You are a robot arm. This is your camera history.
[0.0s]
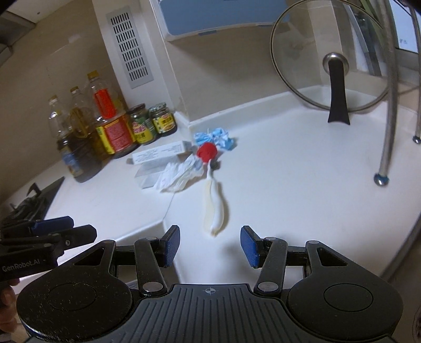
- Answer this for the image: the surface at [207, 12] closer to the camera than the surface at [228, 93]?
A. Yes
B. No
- A. Yes
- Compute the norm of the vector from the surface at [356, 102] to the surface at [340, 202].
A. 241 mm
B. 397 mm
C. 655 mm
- B. 397 mm
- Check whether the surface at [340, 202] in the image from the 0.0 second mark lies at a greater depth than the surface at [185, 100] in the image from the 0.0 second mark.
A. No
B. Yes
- A. No
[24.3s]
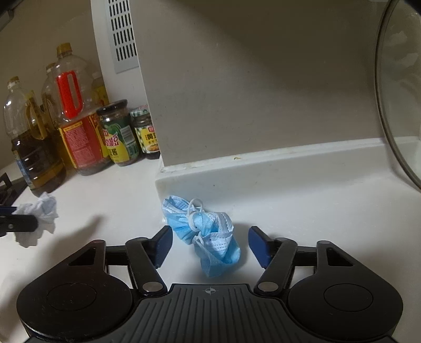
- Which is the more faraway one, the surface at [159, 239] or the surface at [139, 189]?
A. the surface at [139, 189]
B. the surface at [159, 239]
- A. the surface at [139, 189]
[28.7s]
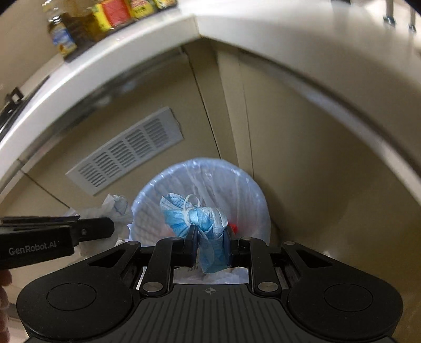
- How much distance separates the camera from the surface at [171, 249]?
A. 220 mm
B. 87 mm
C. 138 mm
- B. 87 mm
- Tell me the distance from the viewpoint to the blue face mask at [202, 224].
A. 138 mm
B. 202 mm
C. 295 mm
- A. 138 mm
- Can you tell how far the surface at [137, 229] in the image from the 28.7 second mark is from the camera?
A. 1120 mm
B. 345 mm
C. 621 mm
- B. 345 mm
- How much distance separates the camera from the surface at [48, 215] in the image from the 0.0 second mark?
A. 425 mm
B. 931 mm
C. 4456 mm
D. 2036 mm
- A. 425 mm
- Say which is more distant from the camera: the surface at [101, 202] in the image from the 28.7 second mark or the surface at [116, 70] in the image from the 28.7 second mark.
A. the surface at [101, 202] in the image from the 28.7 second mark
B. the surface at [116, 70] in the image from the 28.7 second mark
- A. the surface at [101, 202] in the image from the 28.7 second mark
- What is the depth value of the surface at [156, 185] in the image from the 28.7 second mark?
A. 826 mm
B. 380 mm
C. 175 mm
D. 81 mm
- B. 380 mm
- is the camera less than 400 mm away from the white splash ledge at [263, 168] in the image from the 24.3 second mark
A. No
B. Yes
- B. Yes
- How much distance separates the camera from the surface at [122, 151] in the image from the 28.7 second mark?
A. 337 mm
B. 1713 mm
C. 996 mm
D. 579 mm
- A. 337 mm
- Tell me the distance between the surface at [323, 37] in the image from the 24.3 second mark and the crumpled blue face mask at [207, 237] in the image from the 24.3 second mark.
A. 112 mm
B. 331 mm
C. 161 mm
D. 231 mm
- D. 231 mm
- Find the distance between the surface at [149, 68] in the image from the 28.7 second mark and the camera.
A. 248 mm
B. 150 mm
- A. 248 mm
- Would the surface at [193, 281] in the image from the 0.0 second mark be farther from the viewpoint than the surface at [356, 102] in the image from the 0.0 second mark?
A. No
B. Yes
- A. No
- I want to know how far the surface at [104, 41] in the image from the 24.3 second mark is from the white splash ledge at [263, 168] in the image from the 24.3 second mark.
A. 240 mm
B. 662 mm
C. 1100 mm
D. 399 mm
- D. 399 mm
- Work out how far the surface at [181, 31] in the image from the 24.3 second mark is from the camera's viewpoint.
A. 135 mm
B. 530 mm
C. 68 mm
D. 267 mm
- A. 135 mm
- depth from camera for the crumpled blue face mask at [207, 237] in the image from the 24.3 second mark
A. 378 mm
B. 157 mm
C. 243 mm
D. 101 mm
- B. 157 mm
